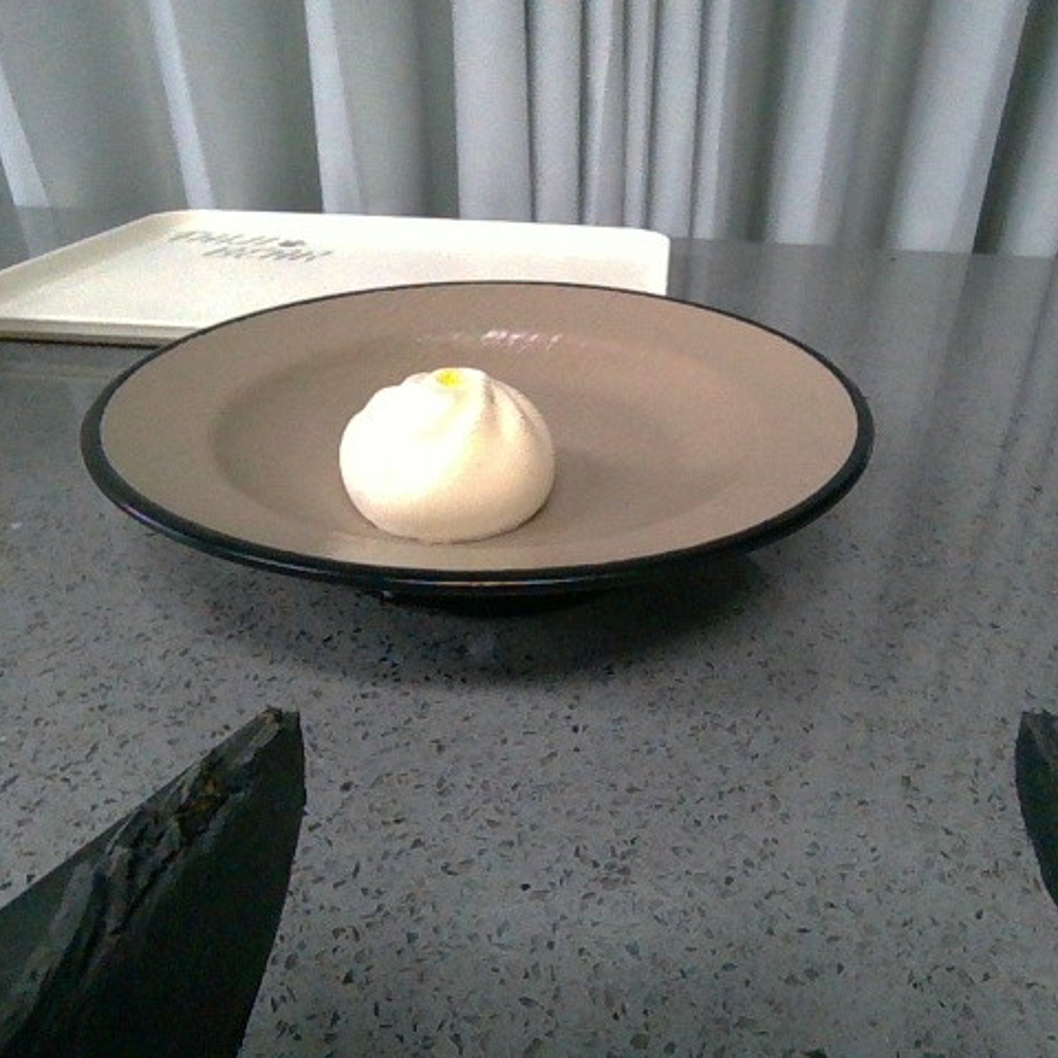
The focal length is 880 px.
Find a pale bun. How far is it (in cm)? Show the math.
Location: (448, 455)
Edges: (340, 456), (554, 456)
Span in the image = 554 − 340 = 214 px
Actual span ≈ 5.7 cm
Distance = focal length × actual span ÷ span in the image = 880 × 5.7 ÷ 214 = 23.4 cm
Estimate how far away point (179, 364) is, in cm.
27.4
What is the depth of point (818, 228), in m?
0.675
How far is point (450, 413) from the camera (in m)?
0.221
